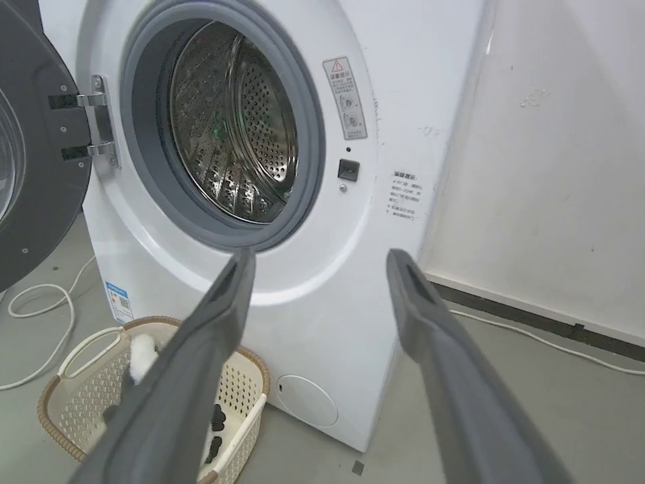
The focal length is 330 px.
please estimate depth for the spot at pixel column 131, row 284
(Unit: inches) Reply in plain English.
Roughly 25.1 in from the viewpoint.
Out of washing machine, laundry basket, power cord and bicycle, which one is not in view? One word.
Bicycle
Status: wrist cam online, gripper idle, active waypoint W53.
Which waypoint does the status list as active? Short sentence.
The active waypoint is W53.
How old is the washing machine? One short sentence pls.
Can't tell its age from the photo.
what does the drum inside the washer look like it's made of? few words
Perforated shiny metal
